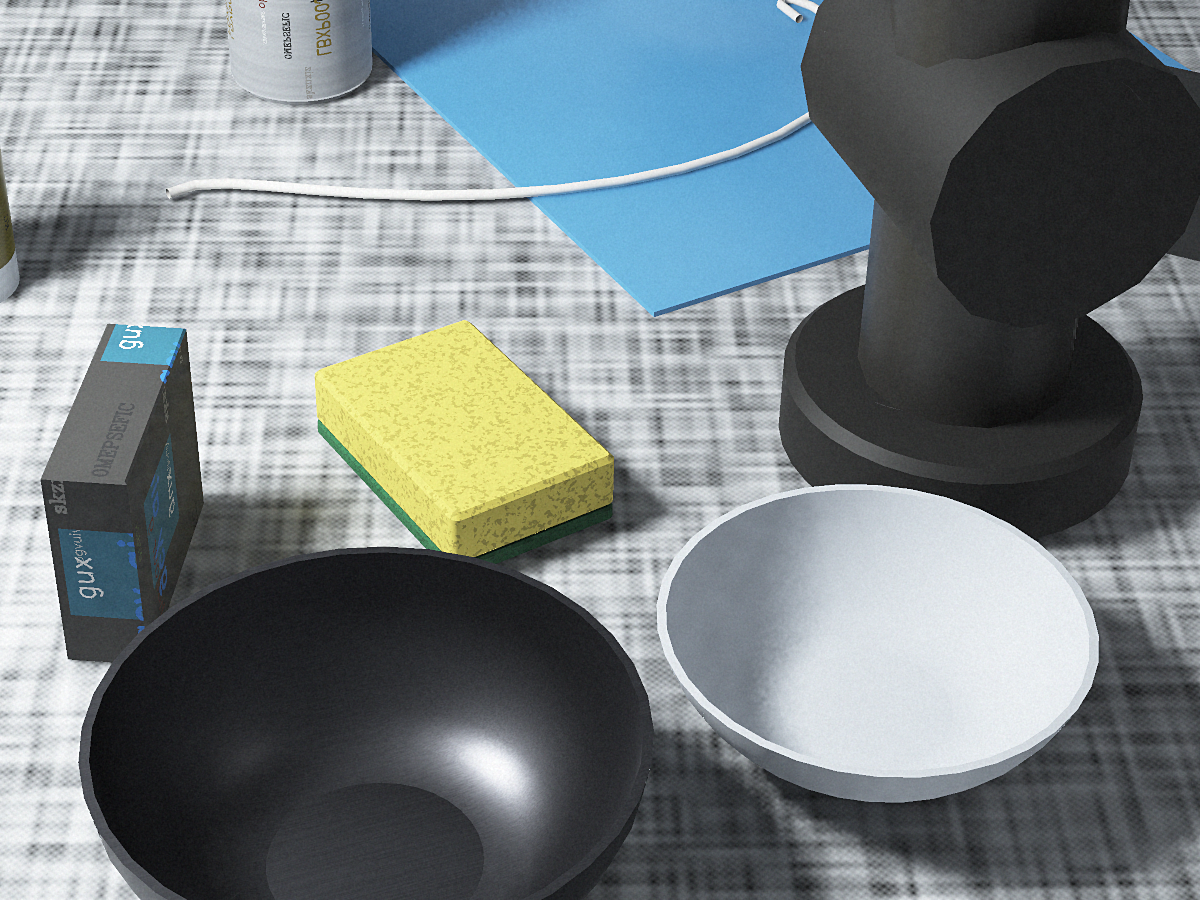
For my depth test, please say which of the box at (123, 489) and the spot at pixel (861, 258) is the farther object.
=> the spot at pixel (861, 258)
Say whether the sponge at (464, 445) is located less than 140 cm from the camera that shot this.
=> yes
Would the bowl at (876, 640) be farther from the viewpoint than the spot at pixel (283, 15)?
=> no
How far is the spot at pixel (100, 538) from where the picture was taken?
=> 77.0 cm
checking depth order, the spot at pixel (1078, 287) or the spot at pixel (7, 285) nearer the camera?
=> the spot at pixel (1078, 287)
